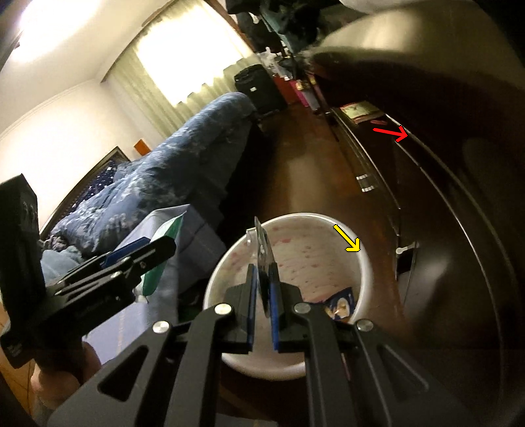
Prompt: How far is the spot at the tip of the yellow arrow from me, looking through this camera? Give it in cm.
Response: Roughly 19.8 centimetres

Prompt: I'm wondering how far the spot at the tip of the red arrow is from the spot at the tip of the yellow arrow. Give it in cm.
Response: Roughly 12.7 centimetres

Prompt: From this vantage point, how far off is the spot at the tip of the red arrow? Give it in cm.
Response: Roughly 13.6 centimetres

